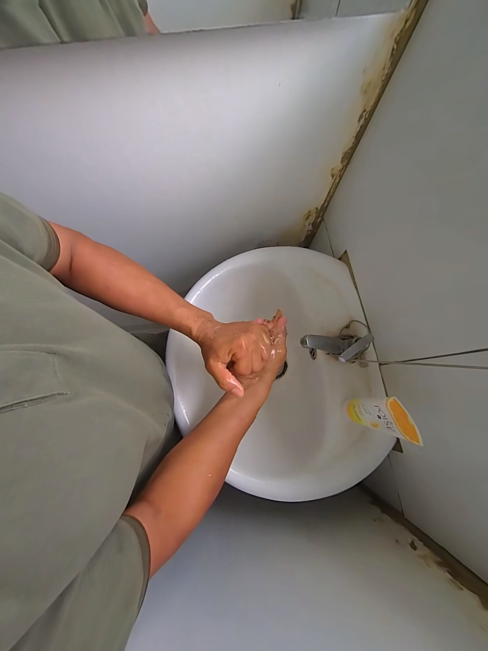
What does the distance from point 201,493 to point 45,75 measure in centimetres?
50.3

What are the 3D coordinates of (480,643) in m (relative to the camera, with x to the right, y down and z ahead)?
(0.223, 0.300, 0.222)

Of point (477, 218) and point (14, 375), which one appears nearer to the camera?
point (14, 375)

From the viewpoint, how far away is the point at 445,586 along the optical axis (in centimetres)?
27.9

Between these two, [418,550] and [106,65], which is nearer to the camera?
[106,65]

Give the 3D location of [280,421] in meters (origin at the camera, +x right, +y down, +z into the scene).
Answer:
(0.079, 0.208, 0.508)

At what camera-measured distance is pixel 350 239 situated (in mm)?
571

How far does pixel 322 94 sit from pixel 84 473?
51.5 cm

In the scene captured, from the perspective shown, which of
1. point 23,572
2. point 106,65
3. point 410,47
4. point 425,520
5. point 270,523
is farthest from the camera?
point 270,523

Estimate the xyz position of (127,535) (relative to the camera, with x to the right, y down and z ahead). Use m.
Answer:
(-0.107, 0.193, 0.217)

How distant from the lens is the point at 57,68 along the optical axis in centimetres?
24.5

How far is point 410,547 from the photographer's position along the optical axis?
345 mm

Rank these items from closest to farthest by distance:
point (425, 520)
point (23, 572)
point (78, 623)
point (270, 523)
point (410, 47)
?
point (23, 572), point (78, 623), point (410, 47), point (425, 520), point (270, 523)

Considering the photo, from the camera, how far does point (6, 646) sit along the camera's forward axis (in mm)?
108

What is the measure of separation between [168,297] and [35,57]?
0.271 m

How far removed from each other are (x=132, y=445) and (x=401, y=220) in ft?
1.956

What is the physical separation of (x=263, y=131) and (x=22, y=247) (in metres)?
0.371

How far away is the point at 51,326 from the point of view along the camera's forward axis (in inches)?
7.92

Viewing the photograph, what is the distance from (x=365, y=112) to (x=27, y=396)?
537 millimetres

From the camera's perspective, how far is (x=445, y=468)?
0.412 metres

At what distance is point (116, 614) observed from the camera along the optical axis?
0.583 feet

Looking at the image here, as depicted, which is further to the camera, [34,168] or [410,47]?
[34,168]

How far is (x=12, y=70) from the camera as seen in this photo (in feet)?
0.798
